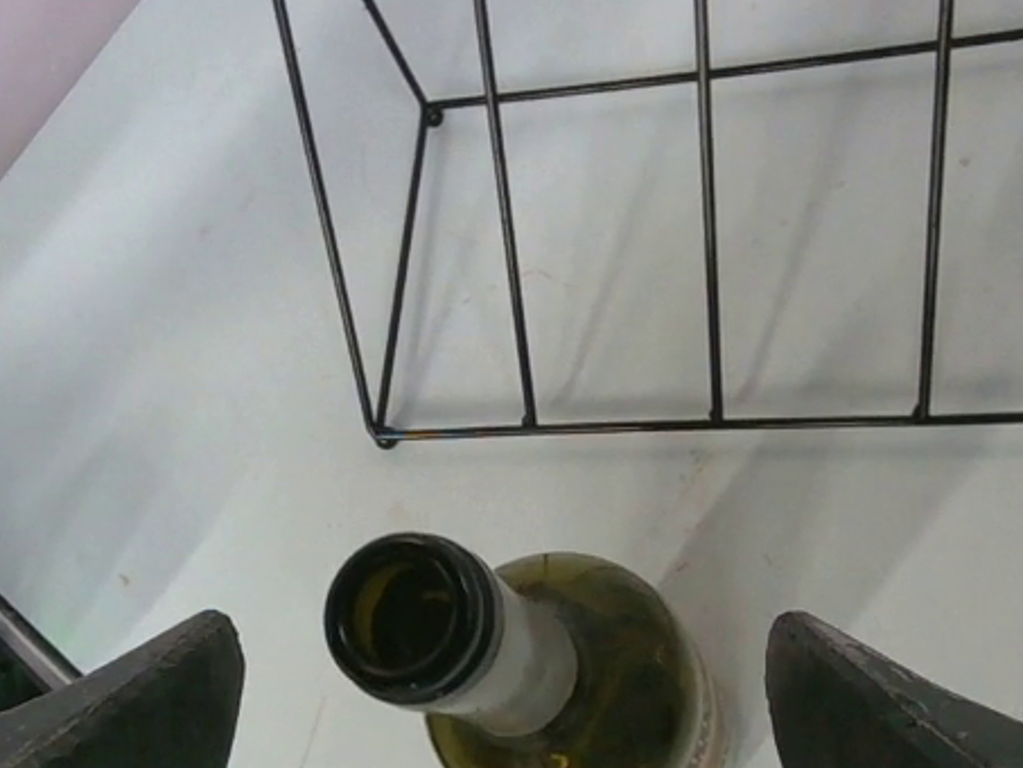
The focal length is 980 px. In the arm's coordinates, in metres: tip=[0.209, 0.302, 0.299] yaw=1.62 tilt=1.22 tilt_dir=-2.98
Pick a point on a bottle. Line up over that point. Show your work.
Bottle: at (538, 651)
Going straight down, the gripper lands at: (523, 651)
Gap right in the image ~ -0.004 m
Gap up in the image ~ 0.004 m
Image right, in the arm's axes = (cos(yaw), sin(yaw)) = (cos(1.62), sin(1.62)) = (-0.049, 0.999)
Image up, in the arm's axes = (-sin(yaw), cos(yaw)) = (-0.999, -0.049)
Move = gap right * image right + gap up * image up = -0.004 * (-0.049, 0.999) + 0.004 * (-0.999, -0.049) = (-0.004, -0.004) m
Goal = tip + move = (0.209, 0.302) + (-0.004, -0.004) = (0.205, 0.298) m
Distance to move = sqrt((-0.004)**2 + (-0.004)**2) = 0.006 m
Lined up before the move (within 0.02 m)? 0.006 < 0.02, so yes
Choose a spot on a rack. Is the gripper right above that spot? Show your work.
Rack: at (936, 416)
Going straight down, the gripper lands at: (523, 651)
Gap right in the image ~ 0.107 m
Gap up in the image ~ 0.145 m
Image right, in the arm's axes = (cos(yaw), sin(yaw)) = (cos(1.62), sin(1.62)) = (-0.049, 0.999)
Image up, in the arm's axes = (-sin(yaw), cos(yaw)) = (-0.999, -0.049)
Move = gap right * image right + gap up * image up = 0.107 * (-0.049, 0.999) + 0.145 * (-0.999, -0.049) = (-0.150, 0.100) m
Goal = tip + move = (0.209, 0.302) + (-0.150, 0.100) = (0.059, 0.402) m
Distance to move = sqrt((-0.150)**2 + 0.100**2) = 0.180 m
Lined up (within 0.02 m)? 0.180 >= 0.02, so no
